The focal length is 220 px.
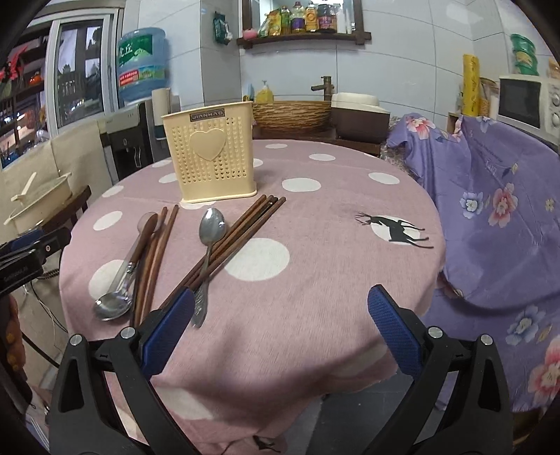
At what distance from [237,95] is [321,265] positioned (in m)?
1.280

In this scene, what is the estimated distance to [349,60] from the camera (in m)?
0.887

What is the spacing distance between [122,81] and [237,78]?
69.8 centimetres

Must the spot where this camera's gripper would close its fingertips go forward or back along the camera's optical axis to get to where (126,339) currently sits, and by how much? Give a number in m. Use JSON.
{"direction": "back", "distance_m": 0.072}

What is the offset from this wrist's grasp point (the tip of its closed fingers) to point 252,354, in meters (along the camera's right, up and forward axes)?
(-0.022, -0.058, 0.007)

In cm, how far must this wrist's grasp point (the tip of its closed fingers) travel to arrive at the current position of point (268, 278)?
7.6

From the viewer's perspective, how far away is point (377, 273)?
0.651 ft

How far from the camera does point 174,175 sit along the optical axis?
0.481 metres

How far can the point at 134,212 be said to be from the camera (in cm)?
32.8

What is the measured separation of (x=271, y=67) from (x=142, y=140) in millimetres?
838

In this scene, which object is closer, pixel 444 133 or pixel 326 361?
pixel 326 361

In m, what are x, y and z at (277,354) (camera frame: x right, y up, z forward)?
(-0.003, -0.093, 0.137)

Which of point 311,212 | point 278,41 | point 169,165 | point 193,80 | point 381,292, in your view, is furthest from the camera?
point 278,41

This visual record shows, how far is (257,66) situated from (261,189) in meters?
1.129

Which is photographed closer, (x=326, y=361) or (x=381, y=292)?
(x=381, y=292)

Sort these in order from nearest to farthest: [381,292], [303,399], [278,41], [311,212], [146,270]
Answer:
[381,292], [303,399], [146,270], [311,212], [278,41]

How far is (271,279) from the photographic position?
202mm

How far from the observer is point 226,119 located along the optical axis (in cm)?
27.9

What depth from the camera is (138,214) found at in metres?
0.322

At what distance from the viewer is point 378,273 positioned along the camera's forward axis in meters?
0.198

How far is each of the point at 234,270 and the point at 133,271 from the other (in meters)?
0.121

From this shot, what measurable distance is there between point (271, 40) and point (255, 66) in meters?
0.203

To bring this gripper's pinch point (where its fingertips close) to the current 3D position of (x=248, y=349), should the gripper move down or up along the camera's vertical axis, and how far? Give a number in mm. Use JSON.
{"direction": "down", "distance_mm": 56}

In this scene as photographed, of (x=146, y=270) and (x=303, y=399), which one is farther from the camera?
(x=146, y=270)

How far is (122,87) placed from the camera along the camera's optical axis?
25.38 inches

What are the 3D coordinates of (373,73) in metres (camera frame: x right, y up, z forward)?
(0.512, 0.844, 0.889)

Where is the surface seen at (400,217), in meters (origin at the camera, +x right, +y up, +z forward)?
(0.178, 0.012, 0.284)
